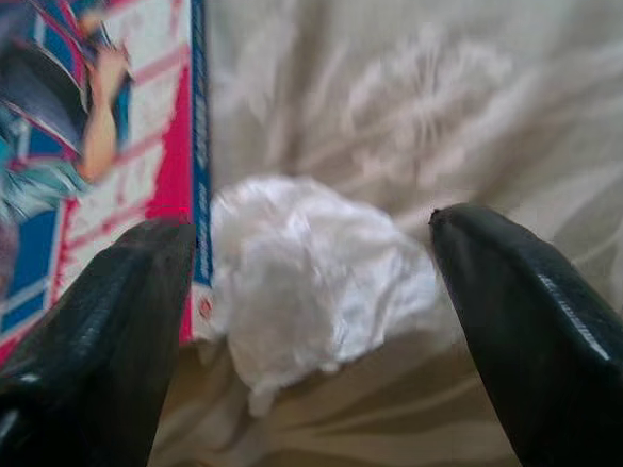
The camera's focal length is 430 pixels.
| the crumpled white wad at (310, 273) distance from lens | 0.122 meters |
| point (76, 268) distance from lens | 0.137 meters |
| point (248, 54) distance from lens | 0.163 meters |
